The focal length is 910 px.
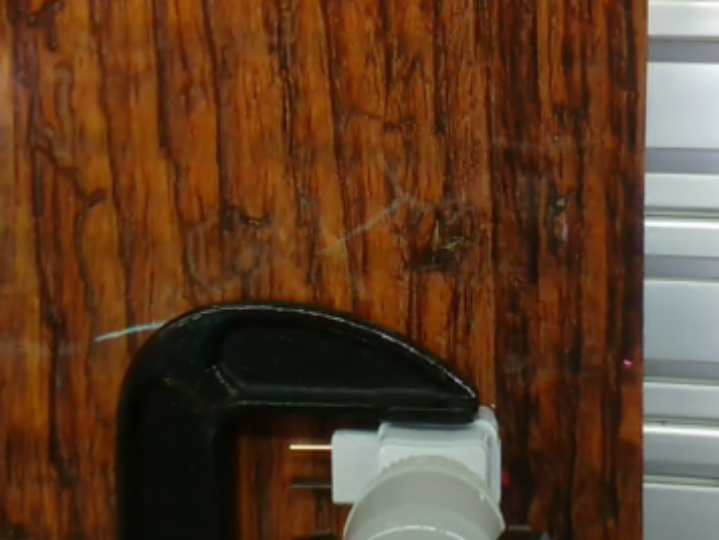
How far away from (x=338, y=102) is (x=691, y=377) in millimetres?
168

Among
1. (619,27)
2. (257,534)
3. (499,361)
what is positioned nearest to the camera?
(619,27)

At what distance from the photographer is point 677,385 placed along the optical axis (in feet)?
1.106

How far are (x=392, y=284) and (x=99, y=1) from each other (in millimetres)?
150

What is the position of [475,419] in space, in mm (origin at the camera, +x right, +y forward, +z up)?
(42, 329, -55)

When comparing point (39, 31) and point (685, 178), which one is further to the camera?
point (39, 31)

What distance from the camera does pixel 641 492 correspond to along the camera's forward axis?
342mm

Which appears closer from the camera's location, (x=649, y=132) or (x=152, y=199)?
(x=649, y=132)

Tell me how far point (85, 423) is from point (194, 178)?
10.7cm

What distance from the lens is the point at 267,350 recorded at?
34.4 cm

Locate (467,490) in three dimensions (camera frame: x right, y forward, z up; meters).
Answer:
(0.028, 0.232, -0.057)

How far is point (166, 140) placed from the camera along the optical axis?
353 mm

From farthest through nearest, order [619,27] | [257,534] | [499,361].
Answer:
[257,534]
[499,361]
[619,27]

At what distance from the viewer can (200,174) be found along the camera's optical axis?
1.158ft

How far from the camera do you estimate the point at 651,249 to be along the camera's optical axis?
0.333m

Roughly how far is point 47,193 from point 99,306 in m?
0.047

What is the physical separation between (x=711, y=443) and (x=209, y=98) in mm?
231

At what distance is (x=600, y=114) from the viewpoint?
1.077ft

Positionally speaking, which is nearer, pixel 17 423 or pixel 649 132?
pixel 649 132

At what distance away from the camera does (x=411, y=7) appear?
0.334 metres

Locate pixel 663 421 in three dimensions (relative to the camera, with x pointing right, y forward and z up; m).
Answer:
(0.116, 0.339, -0.058)

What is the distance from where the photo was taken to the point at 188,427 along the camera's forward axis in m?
0.351

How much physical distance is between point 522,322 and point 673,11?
0.125 metres
